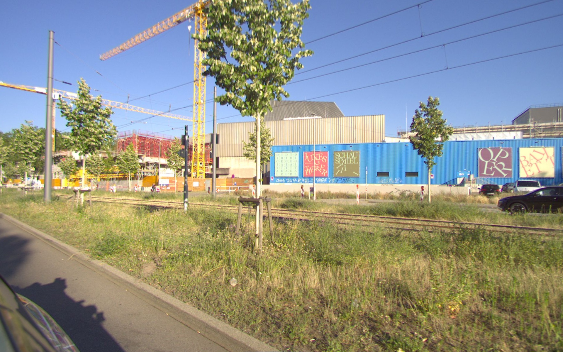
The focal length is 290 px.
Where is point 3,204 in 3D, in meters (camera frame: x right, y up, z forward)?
(-16.66, -1.74, 17.79)

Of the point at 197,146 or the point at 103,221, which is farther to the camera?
the point at 197,146

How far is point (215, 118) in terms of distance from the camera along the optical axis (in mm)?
25826

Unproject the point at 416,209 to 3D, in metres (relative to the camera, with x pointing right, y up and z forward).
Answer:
(5.98, -1.42, 12.54)

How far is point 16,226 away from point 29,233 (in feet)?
7.25

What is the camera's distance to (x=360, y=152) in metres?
49.2

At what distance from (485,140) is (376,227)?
4524cm

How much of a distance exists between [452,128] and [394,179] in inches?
1362

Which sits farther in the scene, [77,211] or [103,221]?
[77,211]

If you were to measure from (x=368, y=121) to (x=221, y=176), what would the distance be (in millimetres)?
39307

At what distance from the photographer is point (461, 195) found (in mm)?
25508

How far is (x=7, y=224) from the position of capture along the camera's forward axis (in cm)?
1069

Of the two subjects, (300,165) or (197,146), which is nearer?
(300,165)

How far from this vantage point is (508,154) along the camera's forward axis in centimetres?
4326

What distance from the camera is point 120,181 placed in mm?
55242

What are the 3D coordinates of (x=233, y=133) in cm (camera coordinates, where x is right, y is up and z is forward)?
(-1140, 1069, 7712)

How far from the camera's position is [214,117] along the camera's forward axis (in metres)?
25.7

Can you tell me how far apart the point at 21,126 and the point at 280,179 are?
3779 cm

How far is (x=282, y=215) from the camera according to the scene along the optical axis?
44.5 feet

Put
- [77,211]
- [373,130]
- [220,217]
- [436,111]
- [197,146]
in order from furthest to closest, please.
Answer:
[197,146]
[373,130]
[436,111]
[77,211]
[220,217]

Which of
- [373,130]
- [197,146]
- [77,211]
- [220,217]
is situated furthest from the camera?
[197,146]

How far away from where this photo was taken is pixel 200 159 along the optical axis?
238 feet

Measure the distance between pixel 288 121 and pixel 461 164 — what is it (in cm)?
4255
